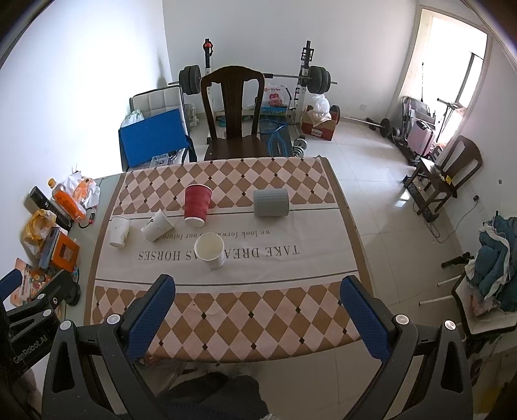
Measured across, the grey ribbed cup at pixel [271, 202] comes to 10.1 centimeters.
The true length of the red ribbed paper cup at pixel [198, 196], not its pixel size, is 12.7 centimeters.
